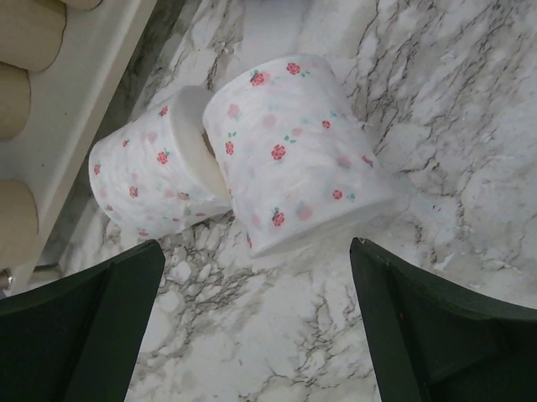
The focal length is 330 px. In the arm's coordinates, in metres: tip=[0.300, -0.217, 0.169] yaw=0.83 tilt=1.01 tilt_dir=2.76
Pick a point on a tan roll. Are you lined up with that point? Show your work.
Tan roll: at (32, 24)
Spot straight below the gripper: (305, 239)
Error right in the picture ≈ -0.309 m
Error up in the picture ≈ 0.223 m
Picture right, in the arm's axes = (cos(yaw), sin(yaw)) = (cos(0.83), sin(0.83)) = (0.675, 0.738)
Picture up, in the arm's axes = (-sin(yaw), cos(yaw)) = (-0.738, 0.675)
Move = error right × picture right + error up × picture up = -0.309 × (0.675, 0.738) + 0.223 × (-0.738, 0.675) = (-0.373, -0.078) m
Goal = tip + move = (0.300, -0.217) + (-0.373, -0.078) = (-0.073, -0.295) m
Length of the move = √((-0.373)² + (-0.078)²) = 0.381 m
Lined up (within 0.02 m)? 0.381 ≥ 0.02, so no
